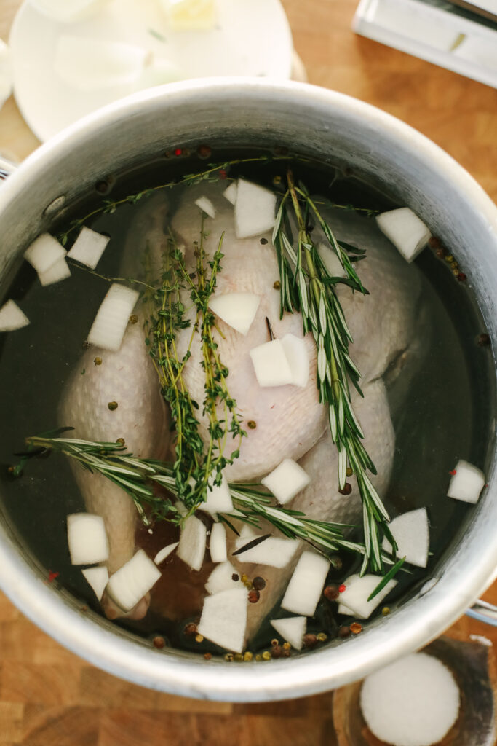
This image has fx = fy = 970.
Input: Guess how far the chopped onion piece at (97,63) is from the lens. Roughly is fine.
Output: It's 67 centimeters away.
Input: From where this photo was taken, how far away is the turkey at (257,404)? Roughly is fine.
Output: It's roughly 60 centimeters from the lens.
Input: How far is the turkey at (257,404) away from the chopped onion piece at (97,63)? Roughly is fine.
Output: I get 27 centimeters.
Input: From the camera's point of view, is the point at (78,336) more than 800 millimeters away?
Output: nope
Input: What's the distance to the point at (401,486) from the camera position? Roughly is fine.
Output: The camera is 62 centimeters from the point at (401,486).
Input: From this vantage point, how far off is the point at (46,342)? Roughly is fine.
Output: The point at (46,342) sits about 61 centimeters away.
